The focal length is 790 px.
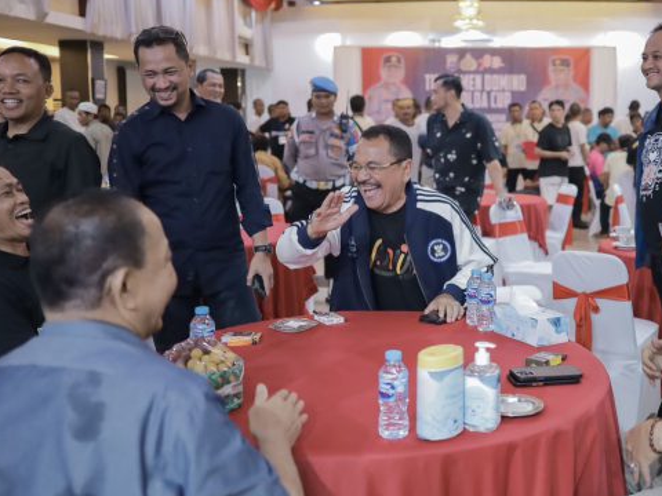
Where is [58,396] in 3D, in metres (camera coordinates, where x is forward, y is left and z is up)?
(1.05, 0.35, -0.19)

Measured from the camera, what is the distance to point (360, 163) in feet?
8.68

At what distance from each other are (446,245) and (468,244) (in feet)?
0.27

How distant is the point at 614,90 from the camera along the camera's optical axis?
16.6m

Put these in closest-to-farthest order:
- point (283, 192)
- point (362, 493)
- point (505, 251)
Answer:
point (362, 493)
point (505, 251)
point (283, 192)

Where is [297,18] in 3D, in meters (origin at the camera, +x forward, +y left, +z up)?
(17.68, 0.75, 5.11)

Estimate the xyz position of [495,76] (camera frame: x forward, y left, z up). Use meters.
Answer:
(16.81, -3.53, 3.68)

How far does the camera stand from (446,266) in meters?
2.66

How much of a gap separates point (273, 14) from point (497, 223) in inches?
546

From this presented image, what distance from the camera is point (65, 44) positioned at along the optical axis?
11.7 m

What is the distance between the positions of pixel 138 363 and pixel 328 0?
18.2m

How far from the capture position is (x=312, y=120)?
5.90 metres

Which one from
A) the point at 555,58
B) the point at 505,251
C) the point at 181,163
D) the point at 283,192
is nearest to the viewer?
the point at 181,163

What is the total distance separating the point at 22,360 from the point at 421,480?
2.40 feet

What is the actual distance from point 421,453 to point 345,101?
16.1 m

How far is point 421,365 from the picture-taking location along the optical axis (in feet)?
4.83

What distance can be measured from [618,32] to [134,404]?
1767 cm

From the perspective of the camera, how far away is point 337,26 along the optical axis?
57.3 feet

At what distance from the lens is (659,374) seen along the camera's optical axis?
2079 mm

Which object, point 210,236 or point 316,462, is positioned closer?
point 316,462

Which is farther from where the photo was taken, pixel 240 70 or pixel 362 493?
pixel 240 70

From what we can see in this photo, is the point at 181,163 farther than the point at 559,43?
No

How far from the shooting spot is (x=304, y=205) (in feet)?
19.6
